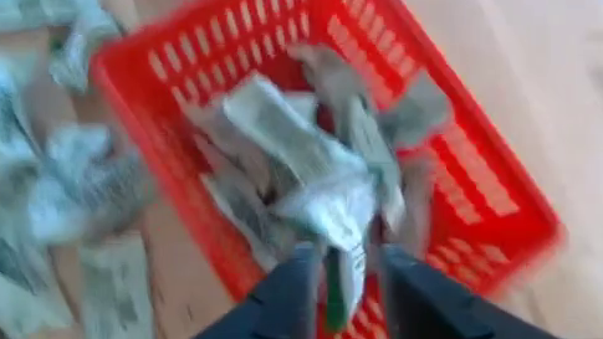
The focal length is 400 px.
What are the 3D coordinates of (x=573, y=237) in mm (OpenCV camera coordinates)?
(142, 36, 203)

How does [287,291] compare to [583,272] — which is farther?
[583,272]

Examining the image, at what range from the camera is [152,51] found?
161 mm

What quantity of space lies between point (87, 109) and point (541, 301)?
248 millimetres

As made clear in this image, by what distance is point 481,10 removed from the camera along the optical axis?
8.98 inches

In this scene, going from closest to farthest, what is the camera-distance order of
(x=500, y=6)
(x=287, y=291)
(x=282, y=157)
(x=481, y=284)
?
1. (x=287, y=291)
2. (x=481, y=284)
3. (x=282, y=157)
4. (x=500, y=6)

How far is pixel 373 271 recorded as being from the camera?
17.4 cm

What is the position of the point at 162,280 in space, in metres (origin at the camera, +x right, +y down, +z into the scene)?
(-0.066, 0.053, 0.191)

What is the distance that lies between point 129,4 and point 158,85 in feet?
0.25

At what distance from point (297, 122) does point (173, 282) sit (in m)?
0.10

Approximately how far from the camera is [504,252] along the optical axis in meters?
0.15

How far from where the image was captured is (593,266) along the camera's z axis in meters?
0.20

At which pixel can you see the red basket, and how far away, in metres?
(332, 152), 0.159 metres

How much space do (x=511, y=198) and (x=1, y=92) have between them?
0.23 m

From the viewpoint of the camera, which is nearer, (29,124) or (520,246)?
(520,246)

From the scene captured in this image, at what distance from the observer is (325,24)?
19.7 centimetres

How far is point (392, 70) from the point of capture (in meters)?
0.18

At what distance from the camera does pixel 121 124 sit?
206mm
